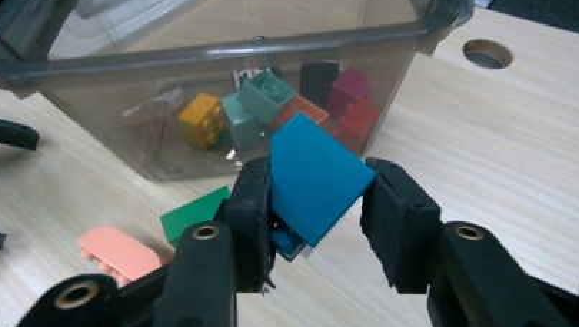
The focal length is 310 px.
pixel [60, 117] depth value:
29.8 centimeters
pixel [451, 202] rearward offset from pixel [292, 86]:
6.3 centimeters
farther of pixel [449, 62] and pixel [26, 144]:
pixel [449, 62]
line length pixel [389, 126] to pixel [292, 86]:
13.7 centimeters
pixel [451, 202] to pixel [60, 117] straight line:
35.5 centimeters
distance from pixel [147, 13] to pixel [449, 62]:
29.2 centimeters
